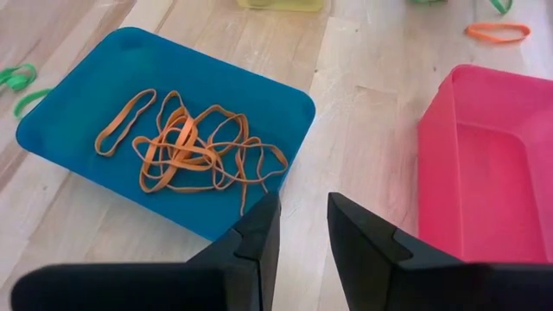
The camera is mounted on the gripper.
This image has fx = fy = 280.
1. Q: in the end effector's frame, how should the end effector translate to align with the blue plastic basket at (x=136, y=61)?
14.2 cm left / 4.8 cm up
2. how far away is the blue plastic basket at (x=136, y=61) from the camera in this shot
25.9 cm
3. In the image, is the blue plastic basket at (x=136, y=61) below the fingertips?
No
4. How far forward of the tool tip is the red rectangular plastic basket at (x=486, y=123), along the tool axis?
18.2 cm
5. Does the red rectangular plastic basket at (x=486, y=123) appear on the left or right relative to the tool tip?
Right
